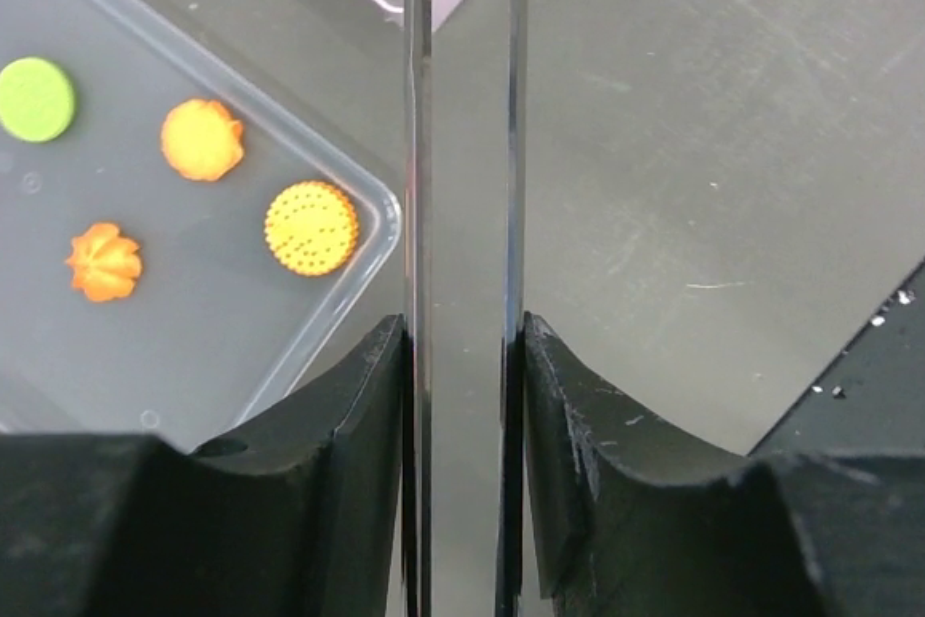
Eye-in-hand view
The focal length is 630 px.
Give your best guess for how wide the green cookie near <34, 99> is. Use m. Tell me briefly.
Edge to edge, the green cookie near <34, 99> spans 0.048 m.
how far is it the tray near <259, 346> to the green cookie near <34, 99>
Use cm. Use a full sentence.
Measured point to point, the tray near <259, 346> and the green cookie near <34, 99> are 18.0 cm apart.
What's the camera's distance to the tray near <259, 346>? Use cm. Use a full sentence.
The tray near <259, 346> lies at roughly 34.4 cm from the camera.
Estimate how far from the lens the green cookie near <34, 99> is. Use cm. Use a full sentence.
In this image, the depth of the green cookie near <34, 99> is roughly 33.5 cm.
